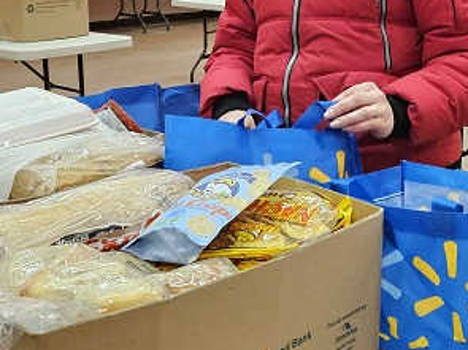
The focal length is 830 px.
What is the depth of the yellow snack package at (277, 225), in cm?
78.2
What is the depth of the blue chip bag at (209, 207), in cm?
73.5
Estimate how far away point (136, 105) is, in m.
1.465
